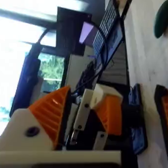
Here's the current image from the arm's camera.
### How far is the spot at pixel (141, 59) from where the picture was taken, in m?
0.56

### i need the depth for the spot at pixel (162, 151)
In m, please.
0.37

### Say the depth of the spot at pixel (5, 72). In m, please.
3.48

